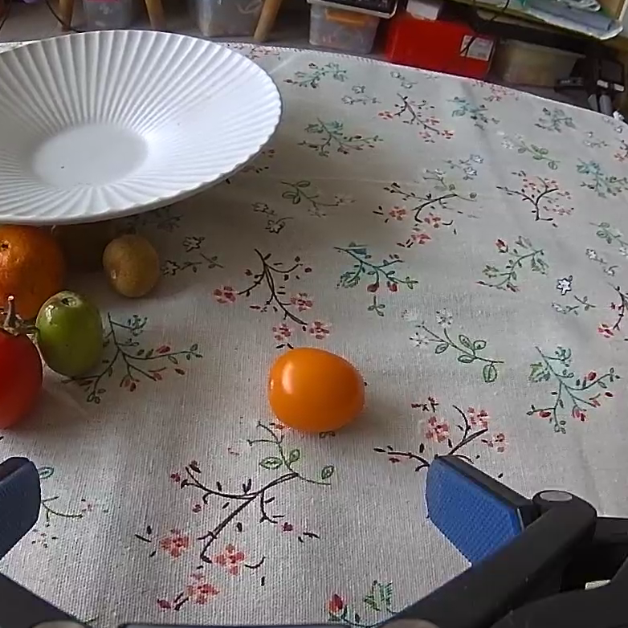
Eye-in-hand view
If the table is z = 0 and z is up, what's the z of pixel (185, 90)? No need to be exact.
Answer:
1 inch
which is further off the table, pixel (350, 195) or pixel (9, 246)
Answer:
pixel (9, 246)
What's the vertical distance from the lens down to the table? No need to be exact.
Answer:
8 inches
